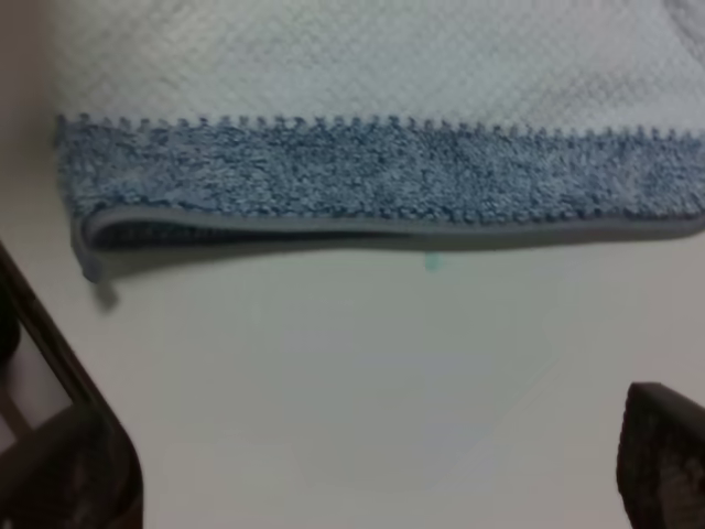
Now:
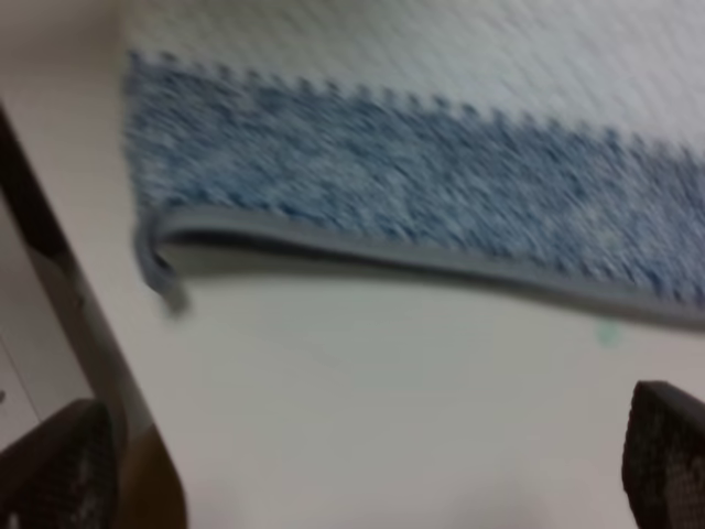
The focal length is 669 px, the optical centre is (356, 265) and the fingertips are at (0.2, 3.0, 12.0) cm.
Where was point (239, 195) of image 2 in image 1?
[147, 197]
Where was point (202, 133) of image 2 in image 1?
[114, 162]
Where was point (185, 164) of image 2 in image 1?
[105, 181]
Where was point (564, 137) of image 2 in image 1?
[364, 127]
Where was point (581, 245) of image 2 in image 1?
[394, 198]
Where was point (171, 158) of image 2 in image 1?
[94, 178]
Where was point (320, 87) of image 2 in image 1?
[194, 122]
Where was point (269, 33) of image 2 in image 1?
[153, 92]
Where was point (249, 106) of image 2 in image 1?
[145, 142]
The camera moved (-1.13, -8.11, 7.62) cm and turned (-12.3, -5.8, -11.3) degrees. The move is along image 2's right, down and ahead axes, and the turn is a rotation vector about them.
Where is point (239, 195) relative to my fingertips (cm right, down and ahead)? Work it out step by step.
Match in image 1: (147, 197)
Lens distortion: small
Corrected for the turn = (147, 197) rotated by (12.3, 5.8, 11.3) degrees = (242, 16)
Shift in y = 16 - 195 = -179 px
Pixels from centre = 16 - 265 = -249 px
Depth = (focal length * move down - pixels from centre * move ahead) / shift = (669 * (-8.11) - (-249) * 7.62) / (-179) = (-5425.59 - (-1897.38)) / (-179) = -3528.21 / (-179) = 19.7 cm
Right of the camera = (x - centre x) * depth / focal length = (239 - 356) * 19.7 / 669 = -3.4 cm
Down from the camera = (y - centre y) * depth / focal length = (195 - 265) * 19.7 / 669 = -2.1 cm
From the fingertips = (right, down, depth) - fingertips = (-3.4, -2.1, 19.7) - (0.2, 3.0, 12.0) = (-3.6, -5.1, 7.7) cm
Between the fingers? no
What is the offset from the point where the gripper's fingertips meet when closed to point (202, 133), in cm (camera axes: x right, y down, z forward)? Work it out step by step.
Match in image 1: (114, 162)
Lens distortion: small
Corrected for the turn = (114, 162) rotated by (12.3, 5.8, 11.3) degrees = (215, -28)
Shift in y = -28 - 133 = -161 px
Pixels from centre = -28 - 265 = -293 px
Depth = (focal length * move down - pixels from centre * move ahead) / shift = (669 * (-8.11) - (-293) * 7.62) / (-161) = (-5425.59 - (-2232.66)) / (-161) = -3192.93 / (-161) = 19.8 cm
Right of the camera = (x - centre x) * depth / focal length = (202 - 356) * 19.8 / 669 = -4.6 cm
Down from the camera = (y - centre y) * depth / focal length = (133 - 265) * 19.8 / 669 = -3.9 cm
From the fingertips = (right, down, depth) - fingertips = (-4.6, -3.9, 19.8) - (0.2, 3.0, 12.0) = (-4.8, -6.9, 7.8) cm
Between the fingers? no
